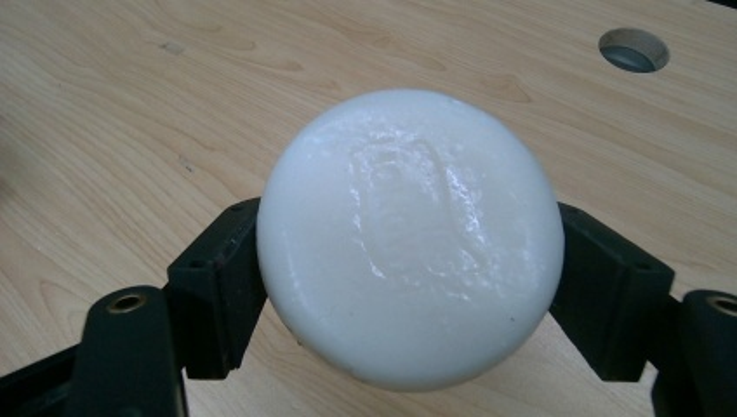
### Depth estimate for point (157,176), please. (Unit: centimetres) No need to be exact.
26 cm.

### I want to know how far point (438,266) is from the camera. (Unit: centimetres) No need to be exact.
7 cm.

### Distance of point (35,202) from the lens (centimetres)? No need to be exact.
25 cm.

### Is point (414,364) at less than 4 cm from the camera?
No.

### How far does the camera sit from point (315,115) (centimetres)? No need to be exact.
27 cm.

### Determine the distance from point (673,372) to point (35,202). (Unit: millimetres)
338 mm.

